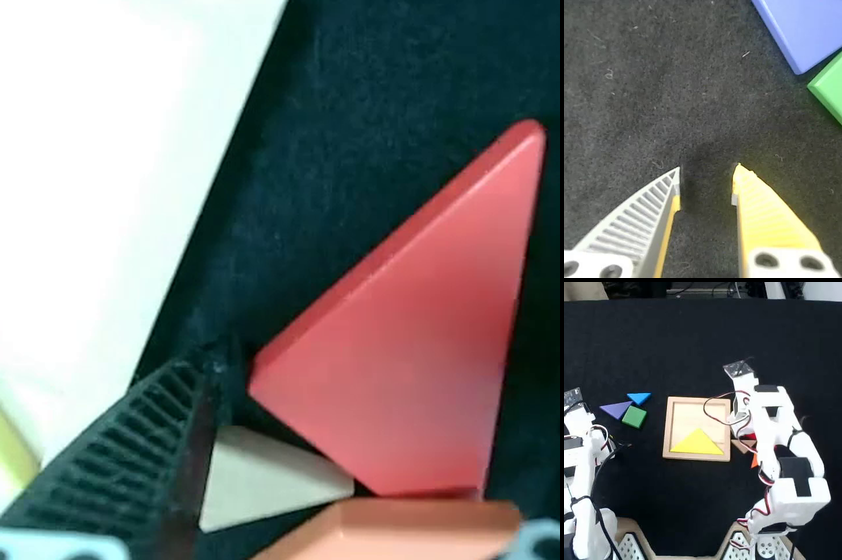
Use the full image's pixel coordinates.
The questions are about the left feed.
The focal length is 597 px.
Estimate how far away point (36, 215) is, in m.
0.11
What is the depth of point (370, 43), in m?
0.10
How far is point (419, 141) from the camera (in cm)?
10.4
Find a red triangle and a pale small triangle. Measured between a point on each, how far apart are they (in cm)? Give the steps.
Red triangle: pixel (421, 344), depth ~ 11.2 cm
Pale small triangle: pixel (261, 478), depth ~ 12.4 cm
Offset across the image ~ 4.2 cm
Depth offset = 12.4 - 11.2 = 1.2 cm
Total distance = sqrt(offset across the image**2 + depth offset**2) = sqrt(4.2**2 + 1.2**2) = 4.4 cm
